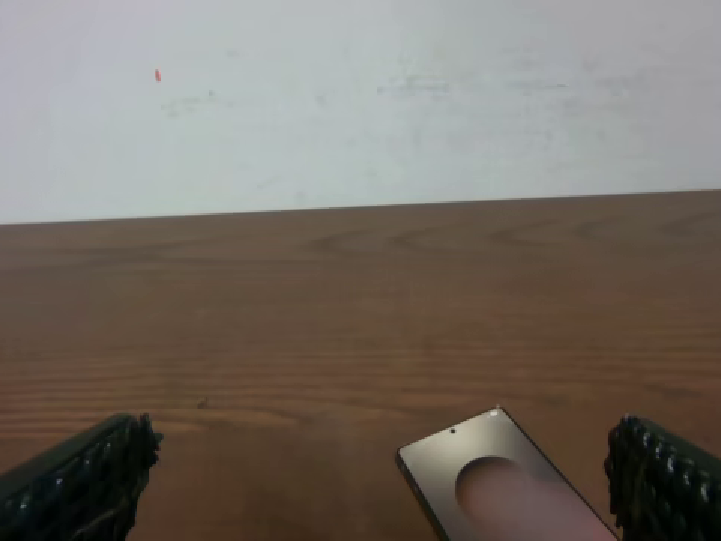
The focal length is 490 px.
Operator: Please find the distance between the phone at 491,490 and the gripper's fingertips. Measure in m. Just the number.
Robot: 0.198
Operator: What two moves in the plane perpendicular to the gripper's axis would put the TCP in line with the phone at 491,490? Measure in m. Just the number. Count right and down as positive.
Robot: [0.061, 0.151]
